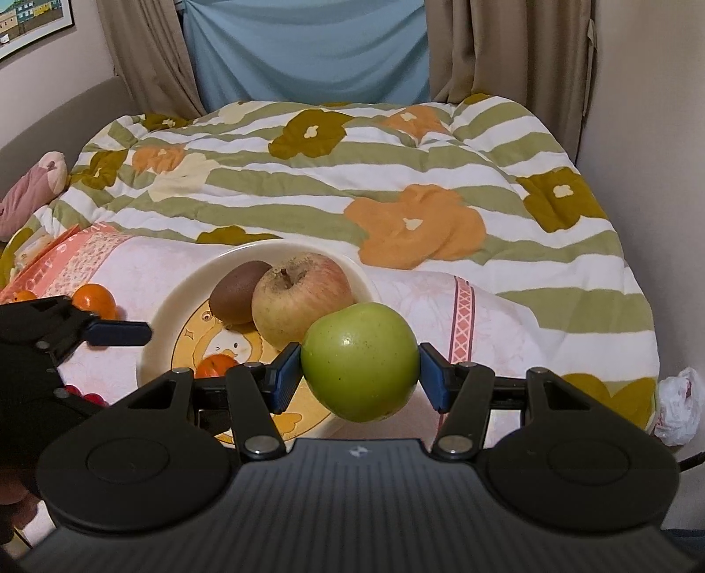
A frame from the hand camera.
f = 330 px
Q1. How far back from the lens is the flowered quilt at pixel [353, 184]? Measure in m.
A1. Approx. 0.740 m

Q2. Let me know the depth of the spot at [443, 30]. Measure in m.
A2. Approx. 0.875 m

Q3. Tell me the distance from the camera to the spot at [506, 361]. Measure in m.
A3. Approx. 0.223 m

